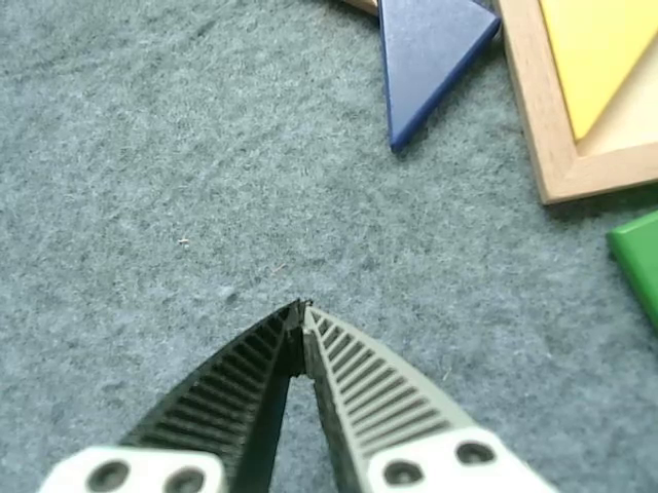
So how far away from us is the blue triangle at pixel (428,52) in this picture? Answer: About 0.142 metres
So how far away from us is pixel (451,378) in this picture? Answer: About 0.130 metres
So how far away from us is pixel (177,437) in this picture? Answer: About 0.083 metres
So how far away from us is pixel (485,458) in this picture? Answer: About 0.076 metres
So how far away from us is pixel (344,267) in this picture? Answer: About 0.143 metres
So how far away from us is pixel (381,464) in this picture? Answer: About 0.073 metres
